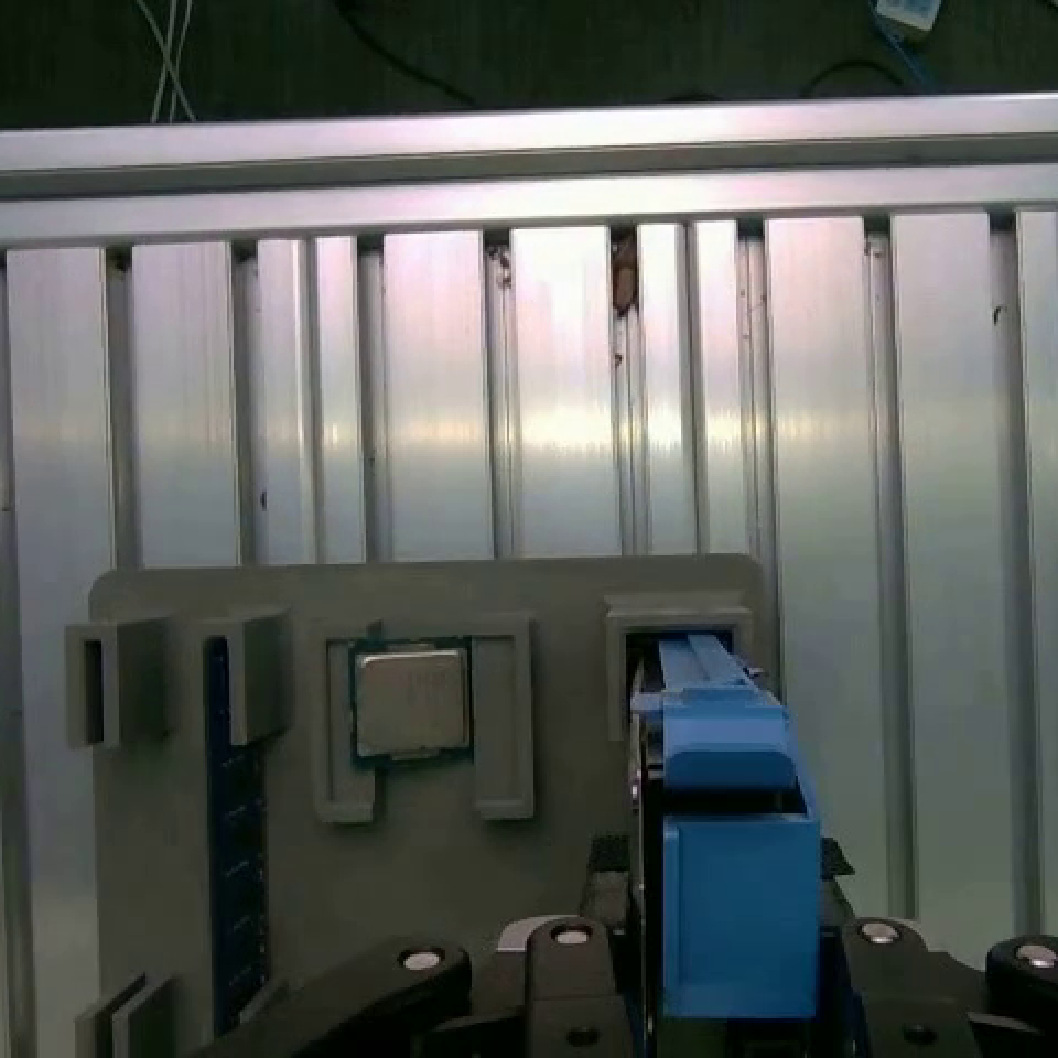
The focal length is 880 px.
Operator: Determine whether the square silver processor chip @ (408, 688) is narrower than 5 centimeters.
Robot: Yes.
Operator: Estimate the camera's range to the square silver processor chip @ (408, 688). Give it in cm. Roughly is fine. Tell me briefly.
Robot: 26 centimeters, roughly.
